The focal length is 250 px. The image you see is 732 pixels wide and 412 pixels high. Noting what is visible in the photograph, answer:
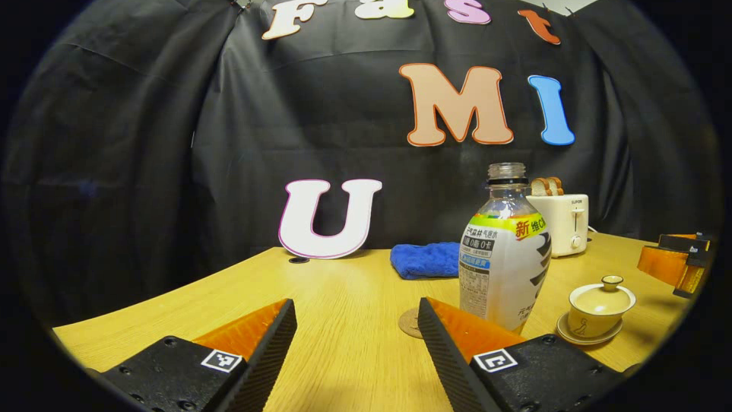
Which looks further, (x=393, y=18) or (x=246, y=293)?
(x=393, y=18)

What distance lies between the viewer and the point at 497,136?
25.99 inches

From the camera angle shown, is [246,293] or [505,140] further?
[505,140]

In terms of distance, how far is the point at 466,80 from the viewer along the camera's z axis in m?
0.66

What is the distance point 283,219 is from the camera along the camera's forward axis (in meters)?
0.66

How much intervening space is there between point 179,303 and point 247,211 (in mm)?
461

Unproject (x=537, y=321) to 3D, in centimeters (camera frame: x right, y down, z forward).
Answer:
(20.4, 15.9, 20.4)

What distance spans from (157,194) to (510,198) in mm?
850

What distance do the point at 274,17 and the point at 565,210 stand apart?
122.4 centimetres

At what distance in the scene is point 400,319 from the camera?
27.3 centimetres

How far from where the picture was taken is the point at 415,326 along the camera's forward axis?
25.0cm

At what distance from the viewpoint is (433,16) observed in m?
0.66

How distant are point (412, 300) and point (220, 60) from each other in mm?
1047

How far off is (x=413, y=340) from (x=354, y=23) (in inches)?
40.79

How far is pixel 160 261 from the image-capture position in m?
0.56

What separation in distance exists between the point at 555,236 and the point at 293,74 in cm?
92.3

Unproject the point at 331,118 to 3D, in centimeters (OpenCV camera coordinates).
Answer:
(-10.4, -30.2, 69.4)

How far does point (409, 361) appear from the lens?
0.18 metres

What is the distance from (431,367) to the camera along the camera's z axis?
0.561 ft

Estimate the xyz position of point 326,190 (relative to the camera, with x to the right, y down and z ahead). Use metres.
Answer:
(-0.116, -0.052, 0.706)
